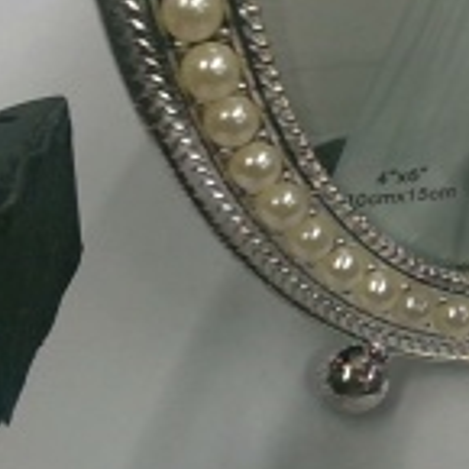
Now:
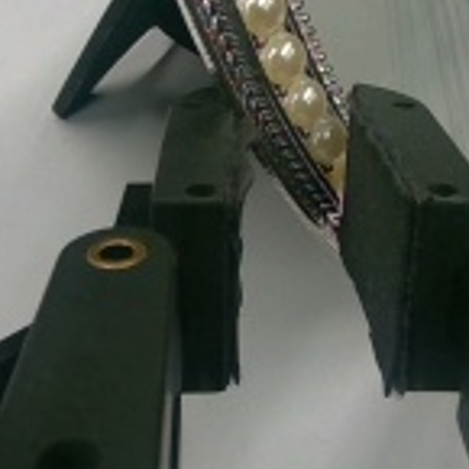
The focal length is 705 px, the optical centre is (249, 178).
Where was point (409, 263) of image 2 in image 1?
on the gripper
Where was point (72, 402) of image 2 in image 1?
on the gripper
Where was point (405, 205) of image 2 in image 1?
on the gripper
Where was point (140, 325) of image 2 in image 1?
on the gripper
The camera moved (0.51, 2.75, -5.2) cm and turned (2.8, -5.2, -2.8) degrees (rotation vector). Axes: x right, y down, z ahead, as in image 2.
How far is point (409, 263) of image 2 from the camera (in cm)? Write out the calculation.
Same point in image 1: it moves with the camera, so can't triangulate
Estimated depth ≈ 8.0 cm
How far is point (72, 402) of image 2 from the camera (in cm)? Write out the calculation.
Same point in image 1: it moves with the camera, so can't triangulate
Estimated depth ≈ 5.6 cm
